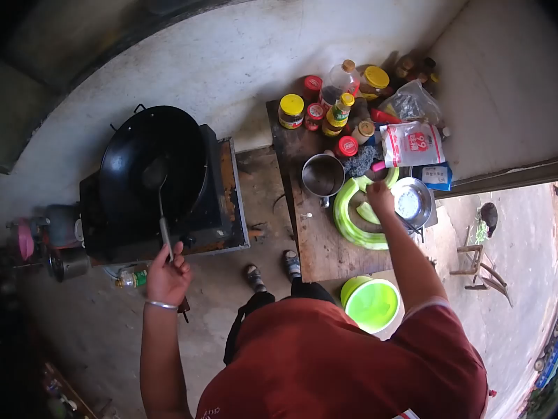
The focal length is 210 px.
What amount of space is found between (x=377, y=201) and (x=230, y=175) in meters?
0.48

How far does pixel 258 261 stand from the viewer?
4.235 feet

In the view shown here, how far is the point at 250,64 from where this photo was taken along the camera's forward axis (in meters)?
0.55

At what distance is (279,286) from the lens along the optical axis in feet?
4.22

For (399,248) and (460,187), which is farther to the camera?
(460,187)

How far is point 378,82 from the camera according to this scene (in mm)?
590

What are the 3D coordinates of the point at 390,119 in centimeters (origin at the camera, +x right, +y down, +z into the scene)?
(39.8, -33.0, 64.9)

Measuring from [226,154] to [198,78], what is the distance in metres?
0.29

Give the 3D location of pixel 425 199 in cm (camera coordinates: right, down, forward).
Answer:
(54.8, -4.0, 66.4)

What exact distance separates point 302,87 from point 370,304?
119.8cm

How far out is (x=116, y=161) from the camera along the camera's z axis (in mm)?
504

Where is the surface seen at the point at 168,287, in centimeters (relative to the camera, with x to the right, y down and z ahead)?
(-19.6, 13.6, 32.5)

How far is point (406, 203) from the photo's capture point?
681mm

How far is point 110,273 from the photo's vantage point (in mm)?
1063

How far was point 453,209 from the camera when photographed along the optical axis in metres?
1.37

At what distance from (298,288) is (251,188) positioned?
0.66m

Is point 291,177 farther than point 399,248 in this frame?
Yes

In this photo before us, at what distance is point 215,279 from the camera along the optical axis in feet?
4.16

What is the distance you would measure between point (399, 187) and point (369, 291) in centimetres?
68.0

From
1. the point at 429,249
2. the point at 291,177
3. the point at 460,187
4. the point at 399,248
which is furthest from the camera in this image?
the point at 429,249

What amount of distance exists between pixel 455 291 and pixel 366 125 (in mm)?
1677

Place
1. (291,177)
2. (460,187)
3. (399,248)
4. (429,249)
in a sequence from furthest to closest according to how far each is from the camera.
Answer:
(429,249) > (460,187) > (291,177) > (399,248)

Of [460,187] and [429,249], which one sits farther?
[429,249]
